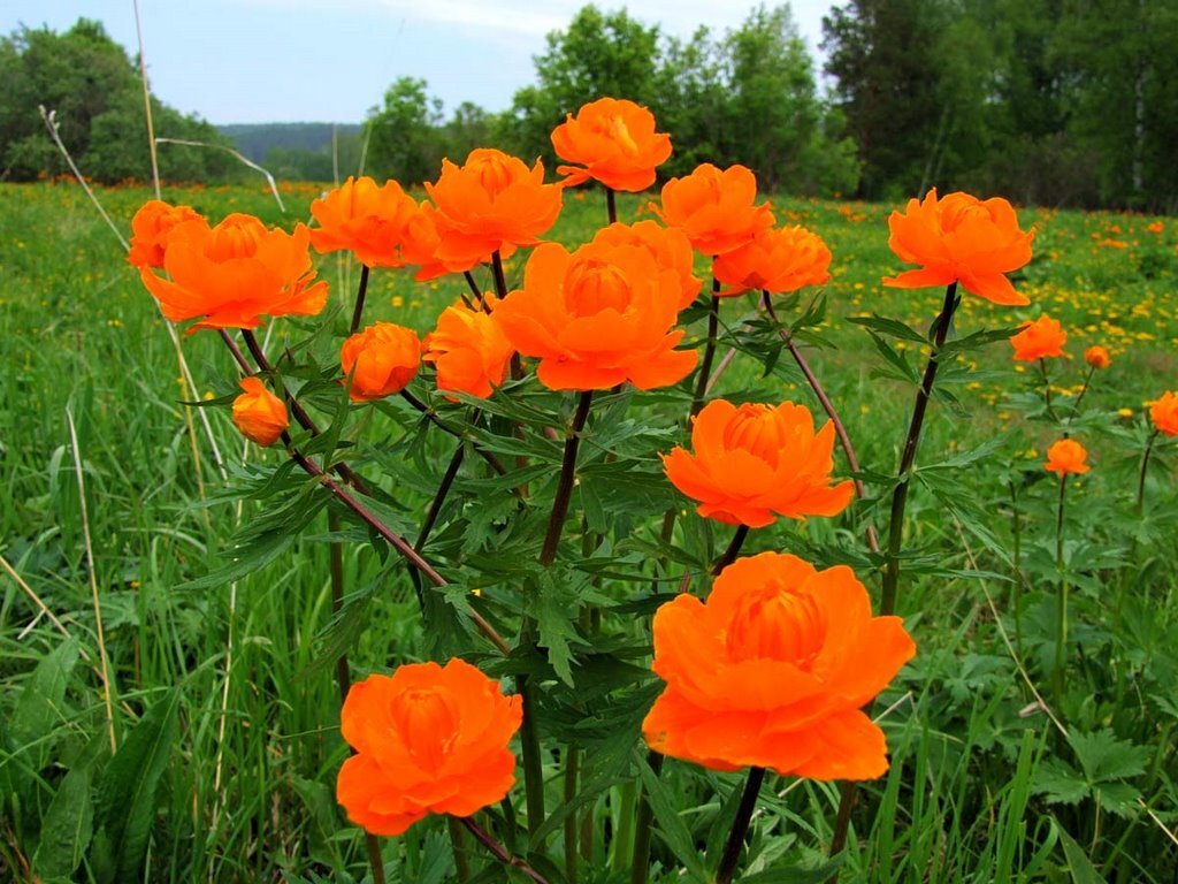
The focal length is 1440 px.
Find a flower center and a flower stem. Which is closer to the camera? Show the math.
Flower center: pixel (777, 627), depth ≈ 29.8 cm
Flower stem: pixel (911, 456), depth ≈ 45.5 cm
Comparison: 29.8 < 45.5
Answer: flower center
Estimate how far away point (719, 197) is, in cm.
43.1
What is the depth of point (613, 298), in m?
0.334
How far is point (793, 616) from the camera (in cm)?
29.9
